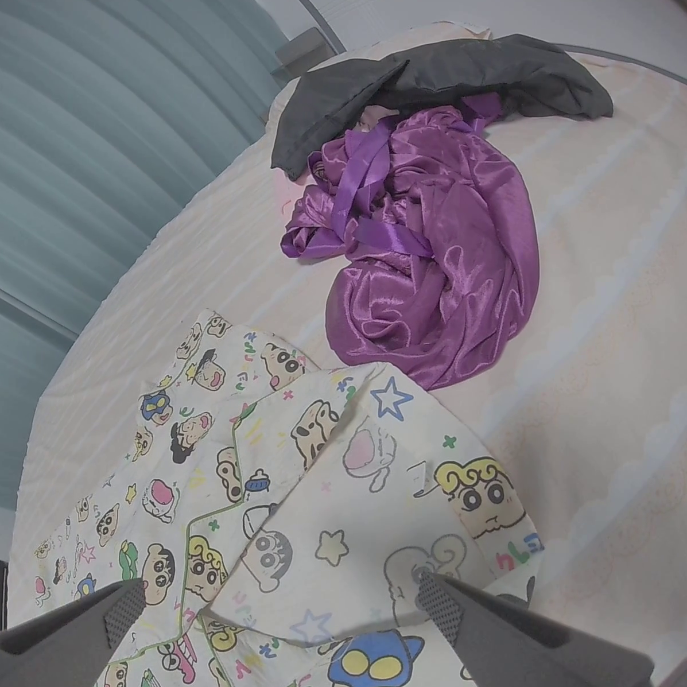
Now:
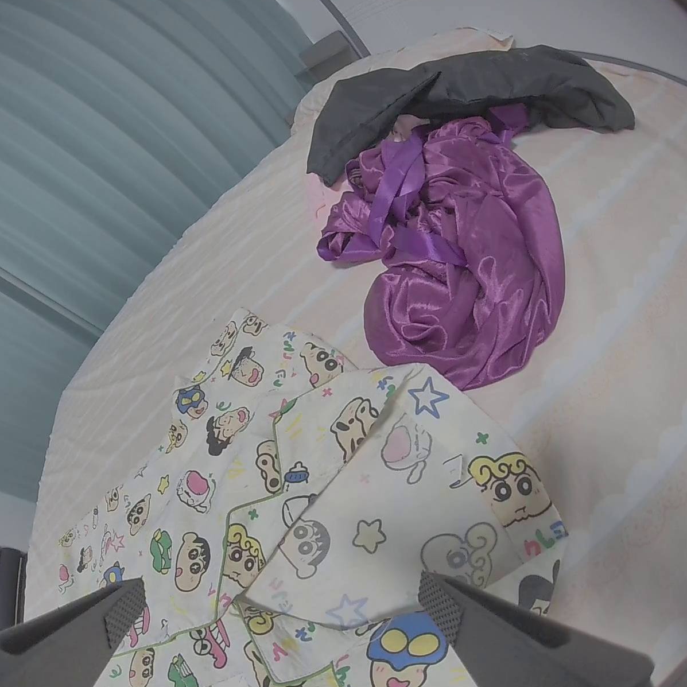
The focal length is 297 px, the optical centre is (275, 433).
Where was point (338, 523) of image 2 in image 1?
[301, 534]
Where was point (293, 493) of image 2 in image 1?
[254, 502]
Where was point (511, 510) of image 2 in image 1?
[481, 520]
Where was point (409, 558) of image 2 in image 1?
[372, 572]
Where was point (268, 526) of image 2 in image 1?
[229, 537]
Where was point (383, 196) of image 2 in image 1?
[347, 188]
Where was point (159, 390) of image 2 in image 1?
[128, 395]
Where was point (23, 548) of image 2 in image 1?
[5, 559]
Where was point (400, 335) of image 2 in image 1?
[360, 333]
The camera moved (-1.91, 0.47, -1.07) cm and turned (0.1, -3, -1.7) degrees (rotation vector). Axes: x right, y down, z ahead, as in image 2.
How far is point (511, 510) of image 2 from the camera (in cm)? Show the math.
In image 1: (481, 520)
Lens distortion: too large to triangulate
Depth by eye ≈ 12.6 cm
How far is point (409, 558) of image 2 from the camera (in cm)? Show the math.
In image 1: (372, 572)
Lens distortion: too large to triangulate
Depth by eye ≈ 15.2 cm
